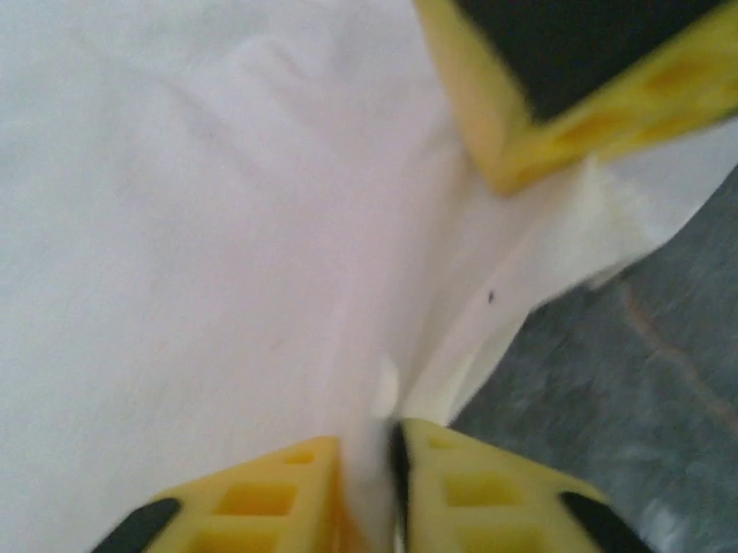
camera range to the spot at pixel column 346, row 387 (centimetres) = 11.1
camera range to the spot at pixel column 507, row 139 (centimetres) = 6.0
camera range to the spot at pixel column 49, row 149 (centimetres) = 16.4
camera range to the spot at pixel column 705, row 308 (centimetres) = 12.0
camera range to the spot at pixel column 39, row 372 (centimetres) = 12.1
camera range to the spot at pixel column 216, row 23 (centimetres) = 19.8
